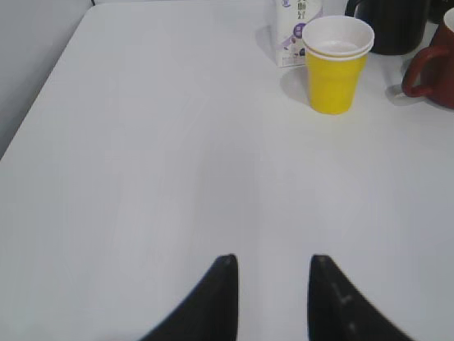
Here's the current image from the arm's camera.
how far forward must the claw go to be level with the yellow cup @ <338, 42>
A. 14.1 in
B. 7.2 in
A
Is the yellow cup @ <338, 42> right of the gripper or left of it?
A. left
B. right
B
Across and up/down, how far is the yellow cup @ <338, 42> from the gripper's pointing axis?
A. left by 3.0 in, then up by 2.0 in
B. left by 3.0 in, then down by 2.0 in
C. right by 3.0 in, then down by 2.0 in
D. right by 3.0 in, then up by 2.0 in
D
